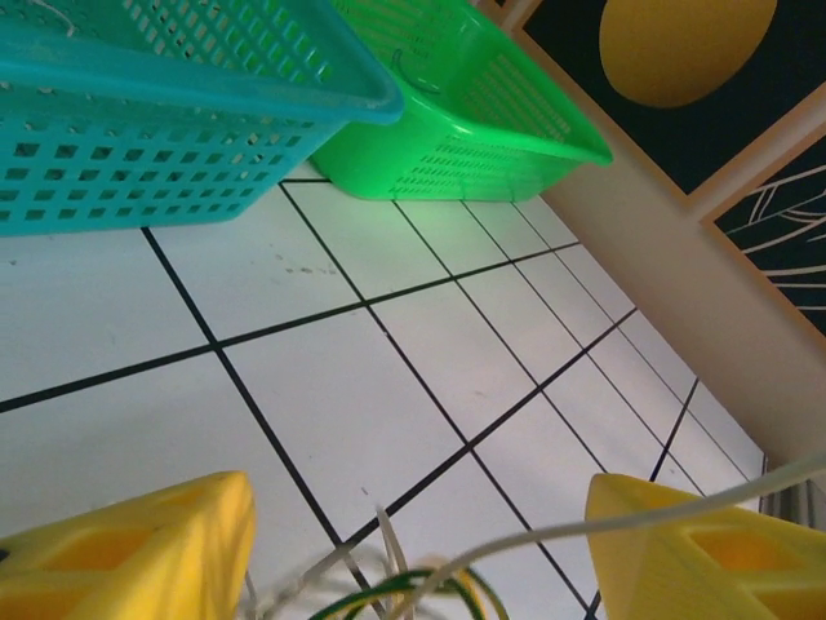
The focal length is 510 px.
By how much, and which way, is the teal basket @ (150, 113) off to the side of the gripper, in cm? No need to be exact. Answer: Left 8 centimetres.
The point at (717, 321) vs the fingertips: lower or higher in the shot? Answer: Higher.
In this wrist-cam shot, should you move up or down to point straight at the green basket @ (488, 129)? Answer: Up.
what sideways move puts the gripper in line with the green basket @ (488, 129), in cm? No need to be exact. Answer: Right 4 centimetres.
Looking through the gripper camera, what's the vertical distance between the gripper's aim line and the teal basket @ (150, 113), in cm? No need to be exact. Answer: Up 6 centimetres.
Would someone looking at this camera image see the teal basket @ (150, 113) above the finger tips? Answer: Yes.
